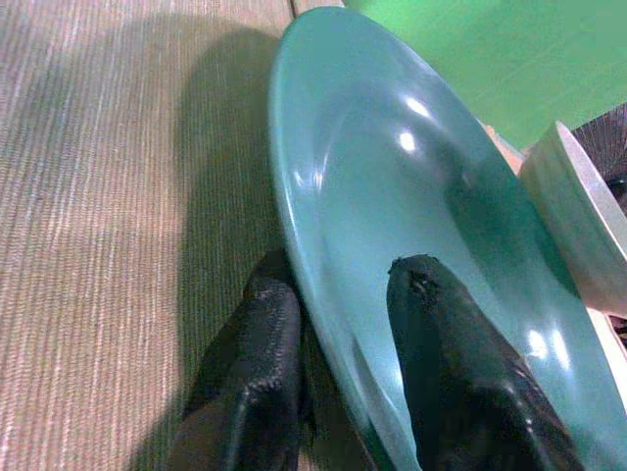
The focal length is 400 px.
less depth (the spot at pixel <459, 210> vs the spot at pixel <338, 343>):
the spot at pixel <338, 343>
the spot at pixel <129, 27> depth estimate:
12.8 centimetres
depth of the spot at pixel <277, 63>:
10.9 centimetres
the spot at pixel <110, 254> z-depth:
9.4 centimetres
